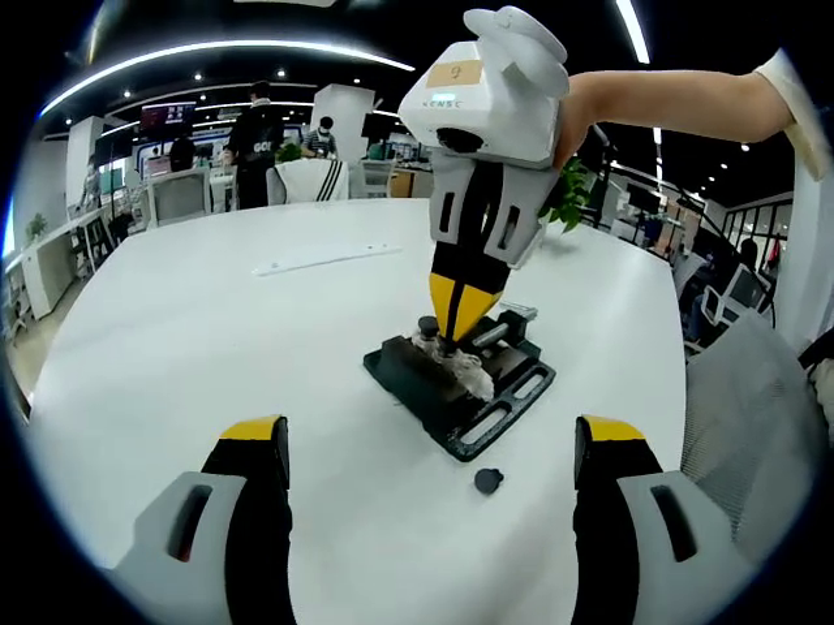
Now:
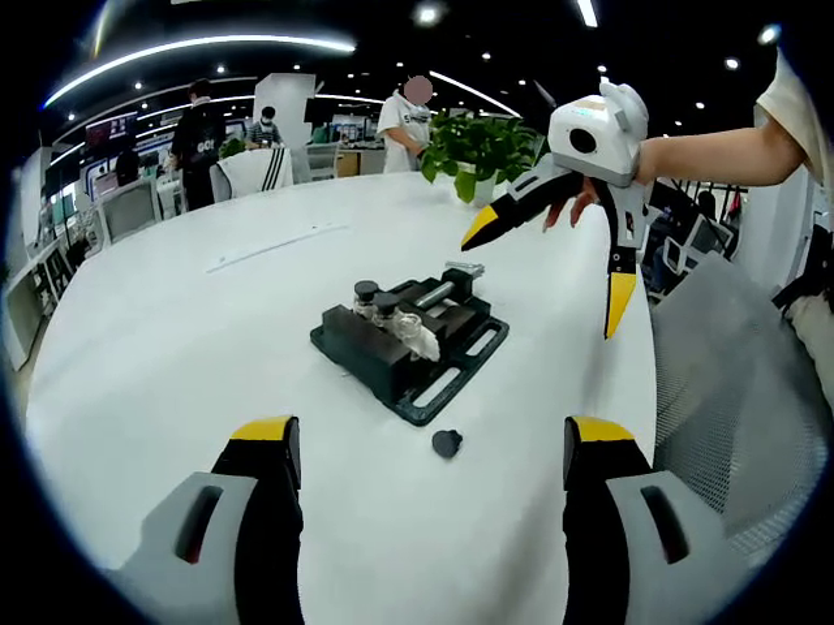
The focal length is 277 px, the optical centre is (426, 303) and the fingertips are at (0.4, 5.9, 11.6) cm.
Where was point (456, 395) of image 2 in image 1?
[502, 435]
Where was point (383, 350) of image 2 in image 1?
[441, 387]
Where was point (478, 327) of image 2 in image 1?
[527, 371]
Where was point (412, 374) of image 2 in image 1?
[462, 411]
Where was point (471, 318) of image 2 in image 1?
[522, 362]
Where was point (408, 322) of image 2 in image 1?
[469, 363]
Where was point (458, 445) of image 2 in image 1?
[498, 483]
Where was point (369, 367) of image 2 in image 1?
[423, 401]
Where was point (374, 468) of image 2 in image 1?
[416, 496]
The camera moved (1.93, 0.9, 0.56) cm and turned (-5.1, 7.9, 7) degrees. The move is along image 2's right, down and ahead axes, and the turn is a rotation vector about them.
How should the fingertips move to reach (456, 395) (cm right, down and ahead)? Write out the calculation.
Match in image 1: (502, 435)
Lens distortion: too large to triangulate
Estimated depth: about 20.5 cm
Right of the camera: about 2.3 cm
Down from the camera: about 7.1 cm
From the fingertips = (right, down, depth) - fingertips = (2.3, 7.1, 20.5) - (0.4, 5.9, 11.6) = (1.9, 1.2, 8.9) cm
Between the fingers? no
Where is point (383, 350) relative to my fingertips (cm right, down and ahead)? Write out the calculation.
Match in image 1: (441, 387)
Lens distortion: too large to triangulate
Estimated depth: about 17.8 cm
Right of the camera = (x - centre x) * depth / focal length = (383 - 426) * 17.8 / 277 = -2.8 cm
Down from the camera = (y - centre y) * depth / focal length = (350 - 303) * 17.8 / 277 = 3.0 cm
From the fingertips = (right, down, depth) - fingertips = (-2.8, 3.0, 17.8) - (0.4, 5.9, 11.6) = (-3.2, -2.9, 6.2) cm
Between the fingers? no
